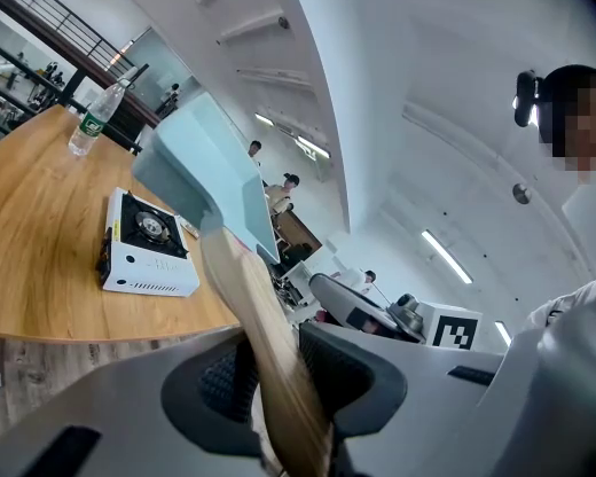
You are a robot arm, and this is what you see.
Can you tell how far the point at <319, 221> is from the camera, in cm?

About 479.7 cm.

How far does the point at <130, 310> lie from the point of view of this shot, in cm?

The point at <130, 310> sits about 26.9 cm away.

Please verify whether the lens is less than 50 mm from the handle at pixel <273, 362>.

No.

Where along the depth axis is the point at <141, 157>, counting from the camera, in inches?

That's 3.2 in.

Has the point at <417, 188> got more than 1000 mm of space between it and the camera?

Yes.

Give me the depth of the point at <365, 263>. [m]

The depth is 4.044 m.

